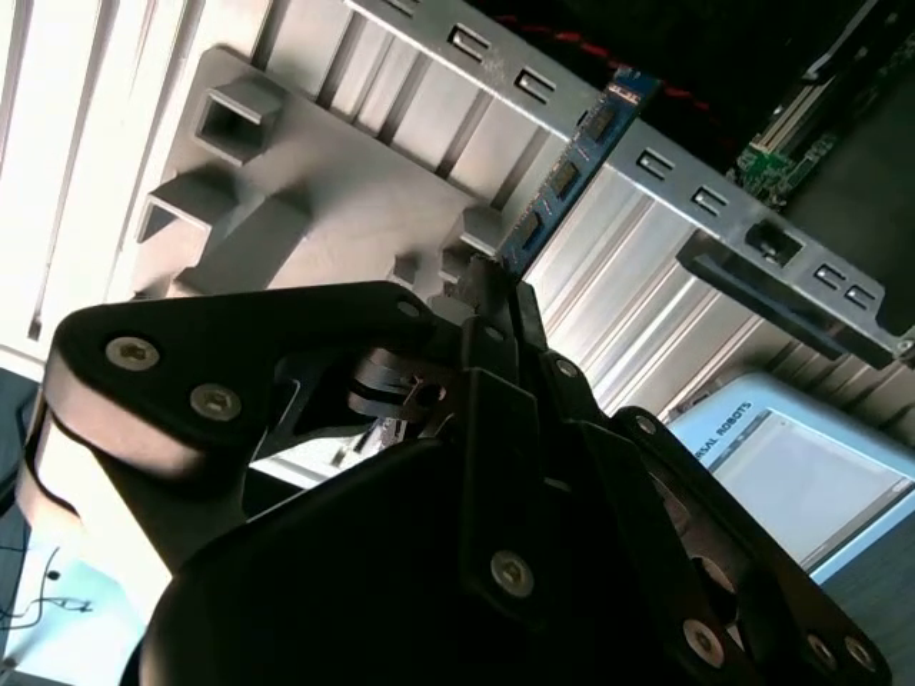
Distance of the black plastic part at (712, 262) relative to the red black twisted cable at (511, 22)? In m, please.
0.117 m
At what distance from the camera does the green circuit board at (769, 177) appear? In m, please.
0.329 m
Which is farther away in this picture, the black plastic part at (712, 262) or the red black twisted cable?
The black plastic part
